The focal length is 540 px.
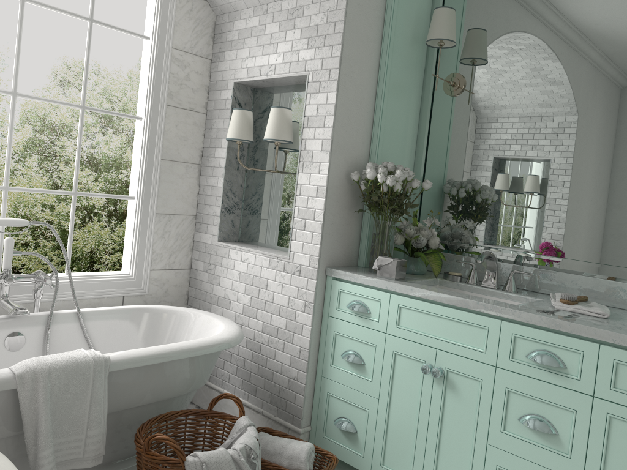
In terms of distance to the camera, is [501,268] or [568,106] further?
[501,268]

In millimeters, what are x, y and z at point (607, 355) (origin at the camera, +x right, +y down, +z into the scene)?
(1154, 564, 2128)

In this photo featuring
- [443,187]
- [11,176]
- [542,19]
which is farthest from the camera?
[11,176]

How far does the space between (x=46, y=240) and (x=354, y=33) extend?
21.9 feet

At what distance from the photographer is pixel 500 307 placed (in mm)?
2421

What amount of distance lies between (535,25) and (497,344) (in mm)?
1849

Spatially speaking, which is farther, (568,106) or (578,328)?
(568,106)

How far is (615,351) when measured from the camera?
6.93ft

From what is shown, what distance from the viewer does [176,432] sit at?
8.25ft

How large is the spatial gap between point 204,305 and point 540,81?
256 centimetres

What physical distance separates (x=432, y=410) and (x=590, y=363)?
789mm

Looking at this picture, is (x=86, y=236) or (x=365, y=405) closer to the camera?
(x=365, y=405)

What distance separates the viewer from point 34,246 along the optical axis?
7977 mm

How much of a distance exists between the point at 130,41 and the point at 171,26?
574cm

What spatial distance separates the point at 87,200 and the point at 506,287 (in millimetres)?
7222

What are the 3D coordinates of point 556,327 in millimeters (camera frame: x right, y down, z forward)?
(1010, 481, 2258)

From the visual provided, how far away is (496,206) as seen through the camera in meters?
3.21

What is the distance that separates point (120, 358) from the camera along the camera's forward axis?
2.36 meters

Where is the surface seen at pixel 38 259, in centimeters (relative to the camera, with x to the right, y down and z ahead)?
(-407, 71, 804)

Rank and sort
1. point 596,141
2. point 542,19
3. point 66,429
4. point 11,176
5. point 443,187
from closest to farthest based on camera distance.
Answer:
point 66,429, point 596,141, point 542,19, point 443,187, point 11,176

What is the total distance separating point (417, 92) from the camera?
139 inches

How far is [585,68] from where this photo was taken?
2914mm

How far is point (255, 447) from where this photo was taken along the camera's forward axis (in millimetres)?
2216
